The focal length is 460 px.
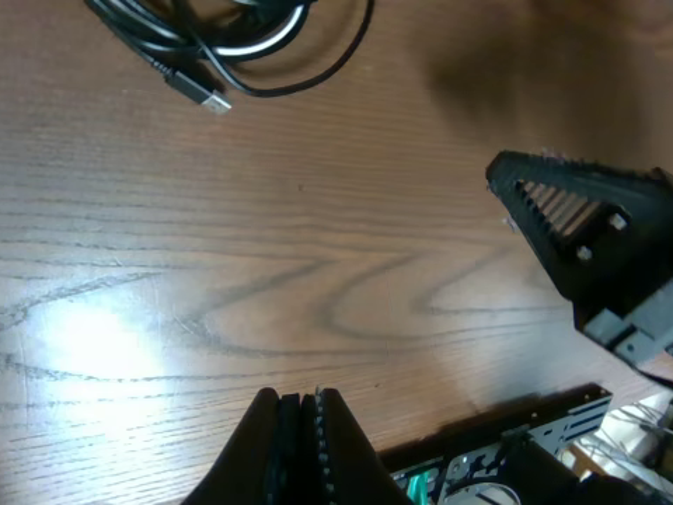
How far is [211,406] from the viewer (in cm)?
31.2

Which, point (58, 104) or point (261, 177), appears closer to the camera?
point (58, 104)

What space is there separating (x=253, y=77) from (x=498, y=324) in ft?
1.108

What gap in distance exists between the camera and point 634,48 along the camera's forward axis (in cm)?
41.5

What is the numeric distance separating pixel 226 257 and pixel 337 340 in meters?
0.120

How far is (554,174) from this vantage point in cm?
22.8

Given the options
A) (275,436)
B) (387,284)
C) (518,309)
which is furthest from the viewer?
(518,309)

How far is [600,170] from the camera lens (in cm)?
22.6

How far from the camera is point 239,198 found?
0.881ft

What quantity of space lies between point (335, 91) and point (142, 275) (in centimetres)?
15.8

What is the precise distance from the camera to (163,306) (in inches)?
10.50

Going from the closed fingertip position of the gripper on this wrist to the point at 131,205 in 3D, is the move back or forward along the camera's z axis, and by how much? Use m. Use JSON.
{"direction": "forward", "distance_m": 0.142}

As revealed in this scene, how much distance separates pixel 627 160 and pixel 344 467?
51.6cm

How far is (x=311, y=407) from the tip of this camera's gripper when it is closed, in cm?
1.2

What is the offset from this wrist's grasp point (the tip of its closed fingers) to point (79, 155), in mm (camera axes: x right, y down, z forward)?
(-118, -82, 120)

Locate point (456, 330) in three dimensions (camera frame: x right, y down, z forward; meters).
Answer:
(0.109, 0.071, 0.427)

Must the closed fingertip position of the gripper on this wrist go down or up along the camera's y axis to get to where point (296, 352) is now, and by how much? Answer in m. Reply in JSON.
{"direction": "down", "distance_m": 0.040}

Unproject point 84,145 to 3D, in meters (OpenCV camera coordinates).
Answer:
(-0.124, -0.053, 0.215)

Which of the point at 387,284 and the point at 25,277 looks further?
the point at 387,284

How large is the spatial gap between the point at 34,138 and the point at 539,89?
13.86 inches

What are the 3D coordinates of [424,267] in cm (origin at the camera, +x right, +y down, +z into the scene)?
(6.9, 1.2, 37.4)

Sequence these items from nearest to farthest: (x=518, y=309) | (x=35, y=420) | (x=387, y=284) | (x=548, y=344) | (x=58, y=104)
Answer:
(x=58, y=104) → (x=35, y=420) → (x=387, y=284) → (x=518, y=309) → (x=548, y=344)

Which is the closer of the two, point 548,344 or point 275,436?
point 275,436

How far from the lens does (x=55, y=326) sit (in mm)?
237

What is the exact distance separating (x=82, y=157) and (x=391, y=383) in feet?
1.003

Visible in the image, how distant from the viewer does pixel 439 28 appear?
30.0cm

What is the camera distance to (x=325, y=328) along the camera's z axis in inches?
13.47
